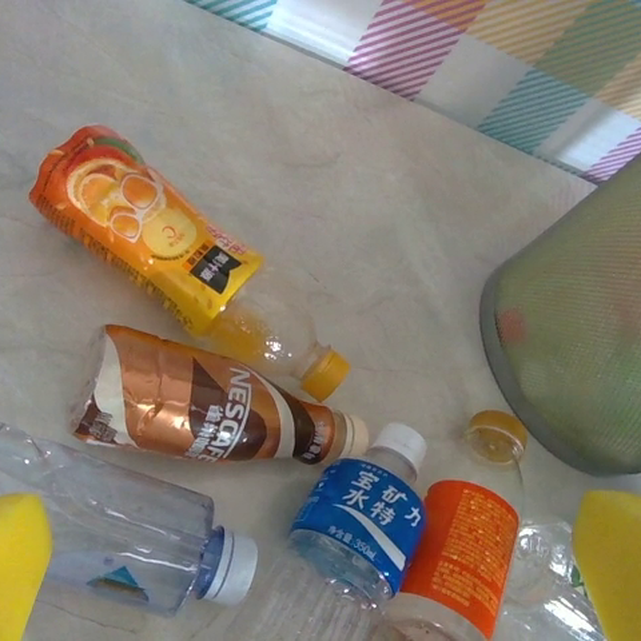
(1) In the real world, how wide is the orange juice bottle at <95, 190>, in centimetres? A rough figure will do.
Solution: 5 centimetres
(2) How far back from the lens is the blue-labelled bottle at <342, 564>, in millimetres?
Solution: 253 millimetres
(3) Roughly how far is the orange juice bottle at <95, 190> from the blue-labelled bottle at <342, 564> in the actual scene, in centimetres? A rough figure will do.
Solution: 23 centimetres
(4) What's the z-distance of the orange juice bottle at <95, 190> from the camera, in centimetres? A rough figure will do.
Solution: 28 centimetres
